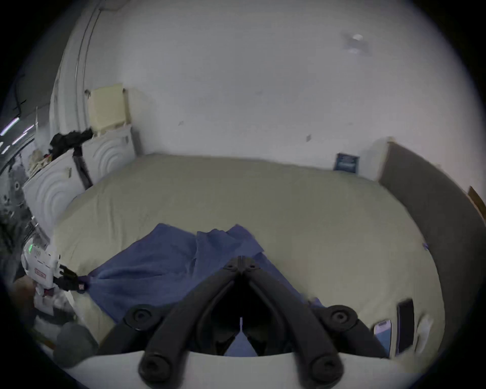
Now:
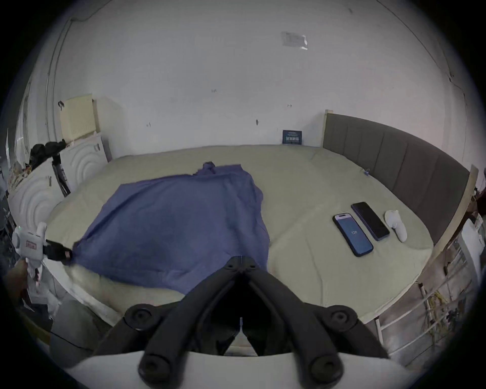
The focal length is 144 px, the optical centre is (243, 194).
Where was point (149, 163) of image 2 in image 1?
[173, 173]
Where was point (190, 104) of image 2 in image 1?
[230, 106]
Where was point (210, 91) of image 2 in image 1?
[255, 92]
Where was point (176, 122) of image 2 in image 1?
[211, 125]
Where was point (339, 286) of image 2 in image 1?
out of view
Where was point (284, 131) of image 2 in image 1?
[338, 155]
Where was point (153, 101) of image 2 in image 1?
[187, 97]
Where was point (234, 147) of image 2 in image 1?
[276, 167]
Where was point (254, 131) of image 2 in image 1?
[303, 149]
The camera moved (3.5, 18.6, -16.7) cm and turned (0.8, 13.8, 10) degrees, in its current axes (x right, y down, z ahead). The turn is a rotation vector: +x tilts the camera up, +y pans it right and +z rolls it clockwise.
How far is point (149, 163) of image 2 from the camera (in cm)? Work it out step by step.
Match in image 1: (173, 173)
Lens distortion: too large to triangulate
Estimated depth ≈ 84.3 cm
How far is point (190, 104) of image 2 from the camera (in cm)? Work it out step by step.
Match in image 1: (230, 106)
Lens distortion: too large to triangulate
Estimated depth ≈ 97.9 cm
